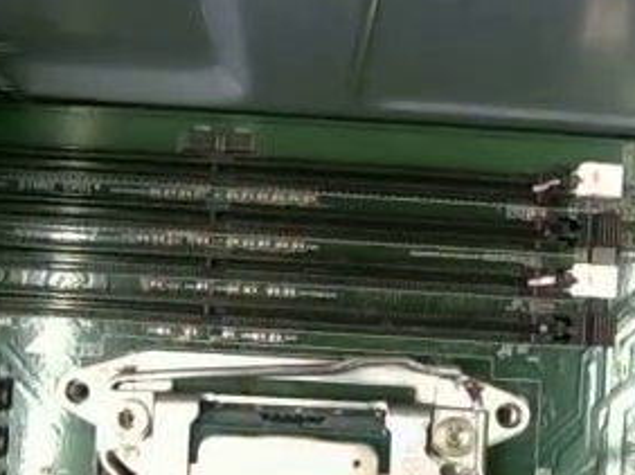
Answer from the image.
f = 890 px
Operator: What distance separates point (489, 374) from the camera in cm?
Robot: 19.4
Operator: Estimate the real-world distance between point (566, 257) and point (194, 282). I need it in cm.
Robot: 8.0
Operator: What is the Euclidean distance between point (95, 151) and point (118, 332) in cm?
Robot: 3.9
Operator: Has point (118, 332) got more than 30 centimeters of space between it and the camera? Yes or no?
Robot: no
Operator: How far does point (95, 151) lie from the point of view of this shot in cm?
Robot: 19.6
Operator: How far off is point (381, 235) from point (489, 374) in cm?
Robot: 3.9
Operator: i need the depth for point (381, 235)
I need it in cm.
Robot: 19.5
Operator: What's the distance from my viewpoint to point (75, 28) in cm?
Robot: 17.1
